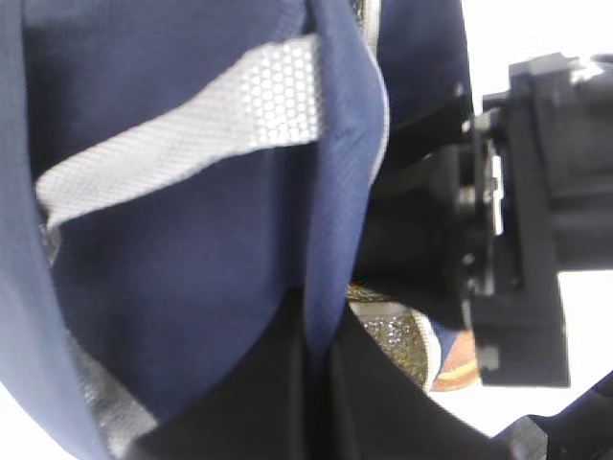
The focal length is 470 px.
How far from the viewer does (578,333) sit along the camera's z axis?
0.486m

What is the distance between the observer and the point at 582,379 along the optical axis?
0.487 m

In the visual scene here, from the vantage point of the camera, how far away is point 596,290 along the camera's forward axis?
49.5cm

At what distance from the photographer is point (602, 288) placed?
0.507 m

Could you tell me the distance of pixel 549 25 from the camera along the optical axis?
429 mm

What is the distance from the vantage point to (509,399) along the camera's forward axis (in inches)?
17.02

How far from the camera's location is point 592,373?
19.40 inches

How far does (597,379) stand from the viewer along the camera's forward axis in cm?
49.6
